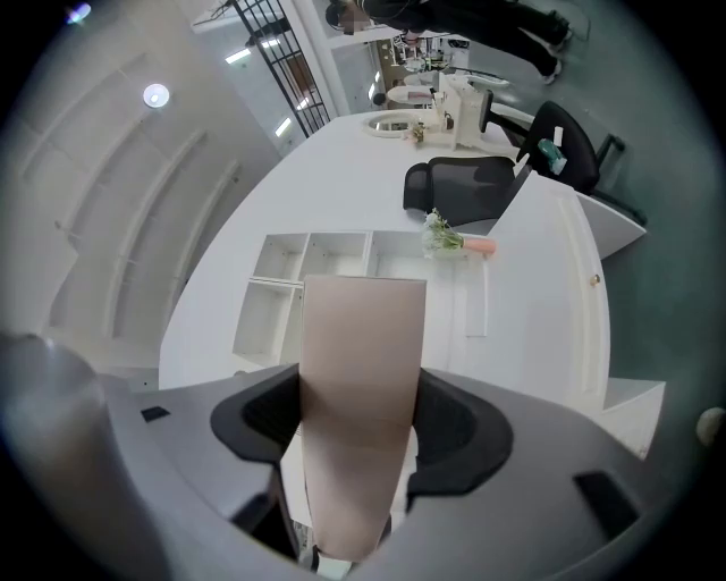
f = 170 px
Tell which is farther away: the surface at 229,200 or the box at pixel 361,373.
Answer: The surface at 229,200.
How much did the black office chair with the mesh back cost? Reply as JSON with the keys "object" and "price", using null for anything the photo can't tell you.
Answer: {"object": "black office chair", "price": null}
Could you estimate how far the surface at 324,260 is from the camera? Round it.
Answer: The surface at 324,260 sits about 1.0 m away.
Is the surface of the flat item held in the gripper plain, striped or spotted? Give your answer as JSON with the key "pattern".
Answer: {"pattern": "plain"}
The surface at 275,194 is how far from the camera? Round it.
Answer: Approximately 1.4 m.
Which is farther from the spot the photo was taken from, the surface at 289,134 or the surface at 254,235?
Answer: I think the surface at 289,134.
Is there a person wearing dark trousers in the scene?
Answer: Yes, a person in dark trousers is at the top of the photo.
